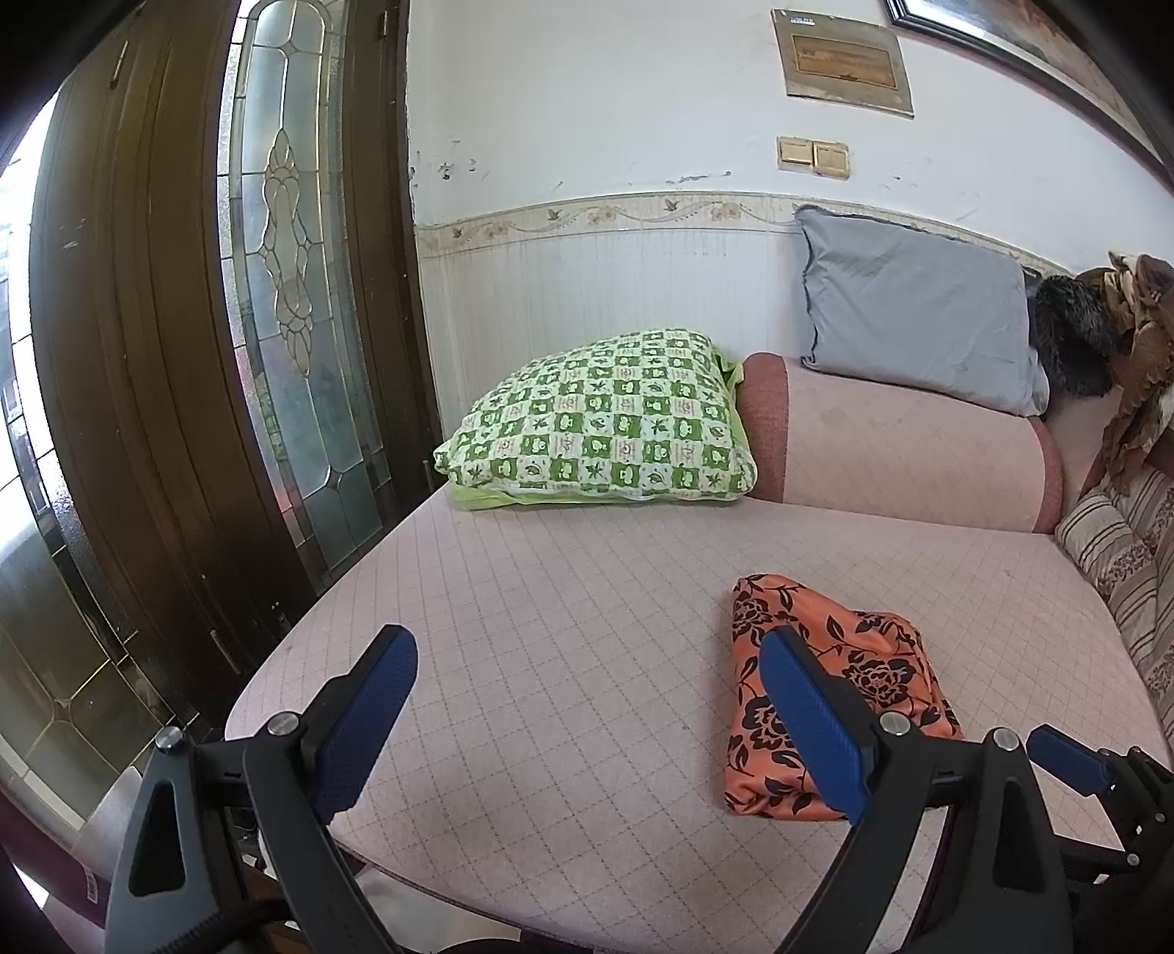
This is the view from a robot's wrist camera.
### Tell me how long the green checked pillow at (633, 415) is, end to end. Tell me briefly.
Probably 477 millimetres.

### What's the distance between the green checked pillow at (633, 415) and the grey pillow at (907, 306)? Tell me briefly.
Roughly 647 millimetres.

